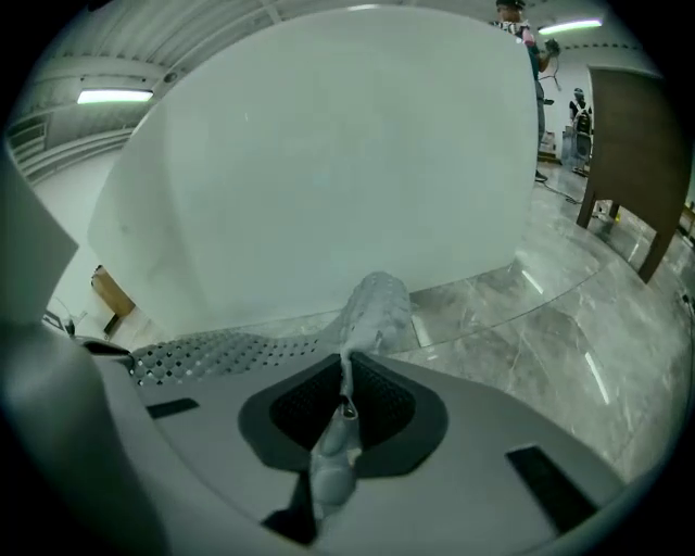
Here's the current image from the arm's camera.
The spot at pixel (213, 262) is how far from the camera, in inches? Approx. 13.2 in.
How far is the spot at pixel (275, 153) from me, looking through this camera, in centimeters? Approx. 22.6 cm.
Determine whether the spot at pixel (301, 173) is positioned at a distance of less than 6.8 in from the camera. No.
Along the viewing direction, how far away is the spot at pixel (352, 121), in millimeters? Approx. 205 mm.
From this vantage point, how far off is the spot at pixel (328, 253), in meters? Approx. 0.344 m.
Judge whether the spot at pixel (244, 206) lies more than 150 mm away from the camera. Yes.
